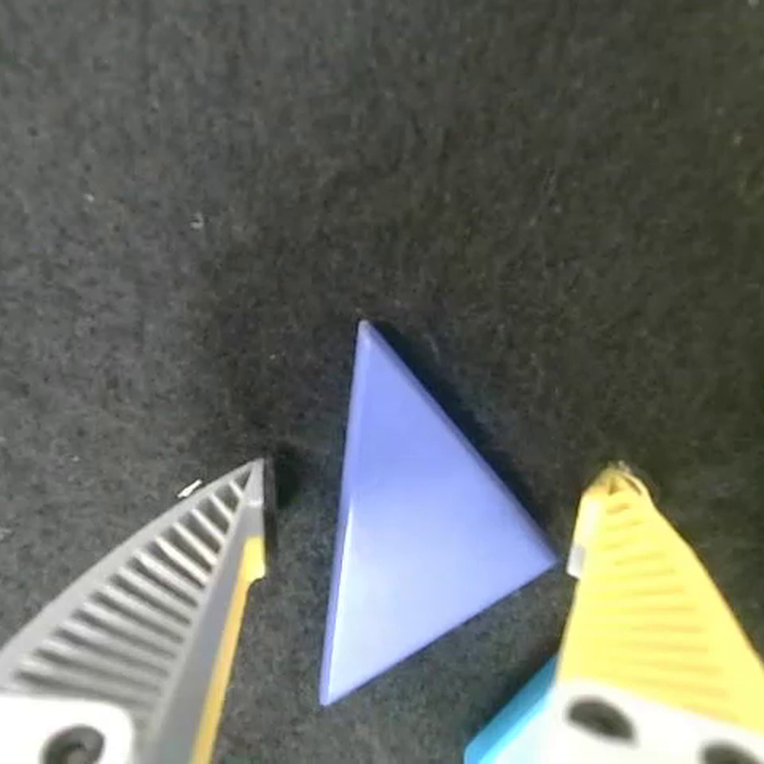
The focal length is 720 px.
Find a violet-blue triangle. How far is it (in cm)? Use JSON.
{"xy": [414, 516], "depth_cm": 11.5}
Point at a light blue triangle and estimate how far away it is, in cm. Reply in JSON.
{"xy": [518, 734], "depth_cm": 12.3}
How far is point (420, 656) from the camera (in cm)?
13.0
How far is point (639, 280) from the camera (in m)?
0.11
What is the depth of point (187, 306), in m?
0.11
